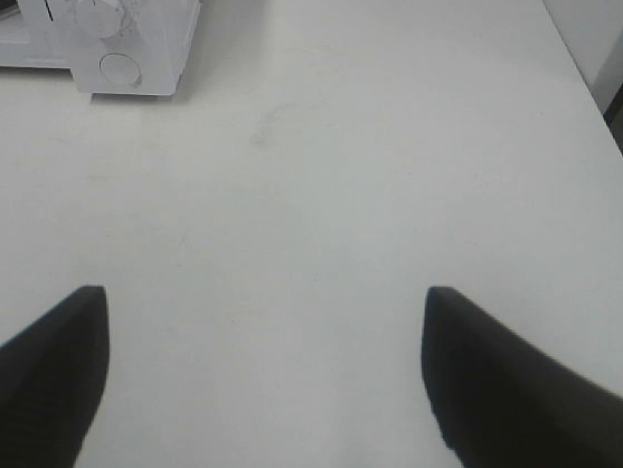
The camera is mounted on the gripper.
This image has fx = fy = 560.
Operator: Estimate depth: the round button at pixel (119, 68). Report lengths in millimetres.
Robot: The depth is 509 mm.
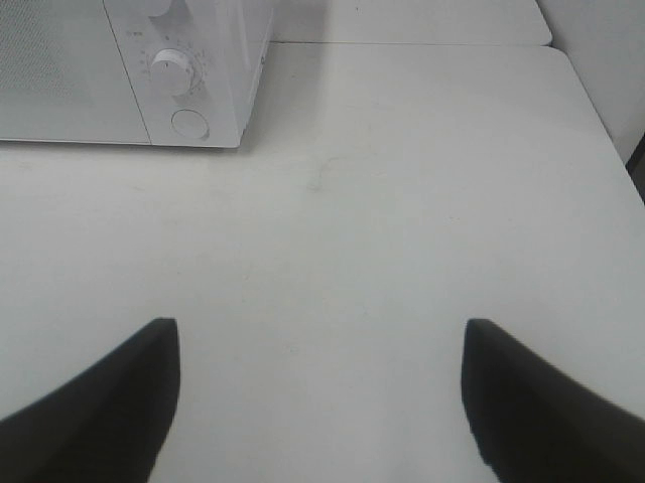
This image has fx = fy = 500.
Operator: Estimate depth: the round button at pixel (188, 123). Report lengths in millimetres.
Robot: The depth is 508 mm.
